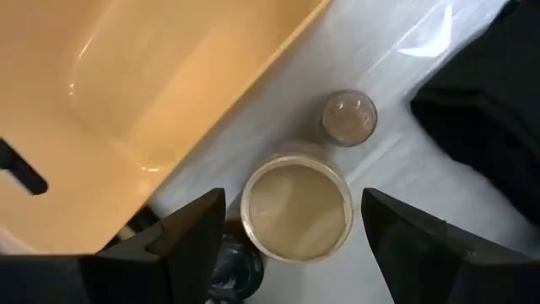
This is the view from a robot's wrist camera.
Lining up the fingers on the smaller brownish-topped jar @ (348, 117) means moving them 4.0 cm to the right and 1.7 cm up.
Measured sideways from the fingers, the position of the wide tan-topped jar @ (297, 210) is 0.3 cm to the right.
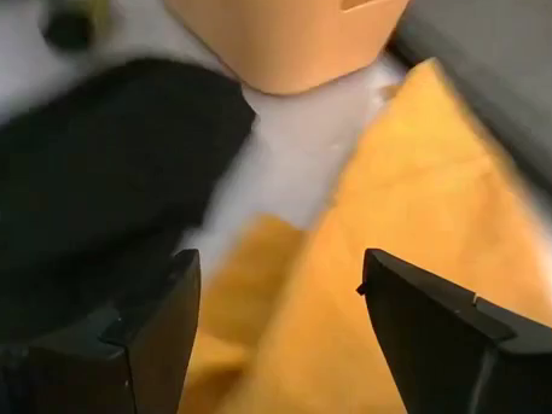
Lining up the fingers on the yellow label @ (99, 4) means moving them 15.9 cm to the left and 9.9 cm up.
